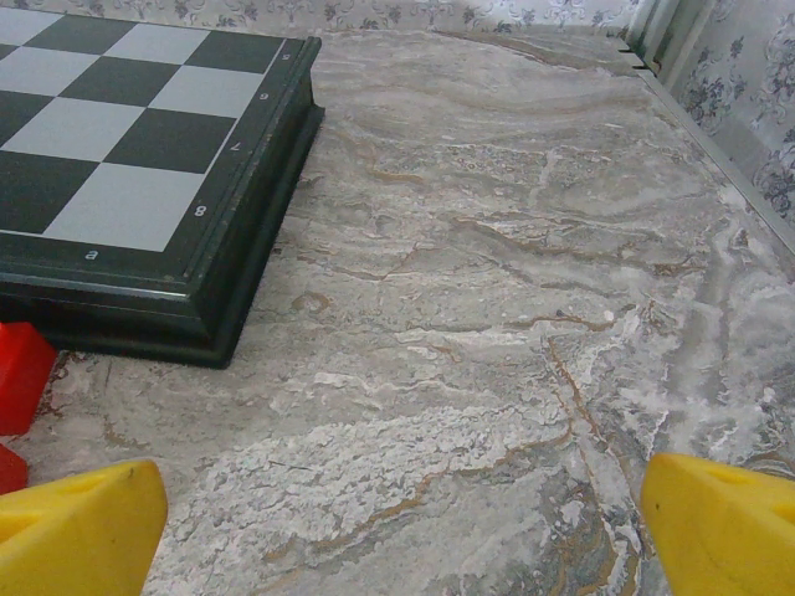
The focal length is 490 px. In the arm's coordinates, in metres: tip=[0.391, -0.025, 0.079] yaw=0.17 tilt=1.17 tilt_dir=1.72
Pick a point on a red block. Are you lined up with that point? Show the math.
Red block: pixel (26, 353)
Going straight down, the gripper lands at: (392, 563)
Gap right in the picture ≈ -0.120 m
Gap up in the picture ≈ 0.056 m
Picture right, in the arm's axes = (cos(yaw), sin(yaw)) = (cos(0.17), sin(0.17)) = (0.986, 0.169)
Picture up, in the arm's axes = (-sin(yaw), cos(yaw)) = (-0.169, 0.986)
Move = gap right * picture right + gap up * picture up = -0.120 * (0.986, 0.169) + 0.056 * (-0.169, 0.986) = (-0.128, 0.035) m
New position = tip + move = (0.391, -0.025) + (-0.128, 0.035) = (0.263, 0.010) m
Distance to move = sqrt((-0.128)^2 + 0.035^2) = 0.133 m
Lined up (within 0.02 m)? 0.133 >= 0.02, so no
